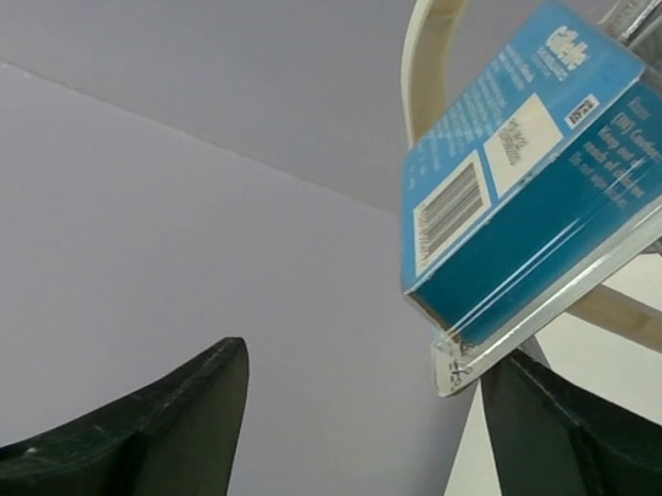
Please determine how far apart pixel (594, 407) and the shelf seen at (434, 54) are. [millimeters]
137 mm
Please determine how far apart pixel (441, 266) and pixel (463, 295) are. [millimeters]
8 mm
Please determine how far apart pixel (201, 323) and pixel (602, 154) are. [millimeters]
692 mm
Please determine how far apart pixel (441, 41) and pixel (12, 288) are. [millimeters]
661 mm
Is the shelf seen at (434, 54) in excess of 360 mm from the lens?
no
If I'm looking through this camera, how far away is pixel (463, 295) in millimeters?
116 mm
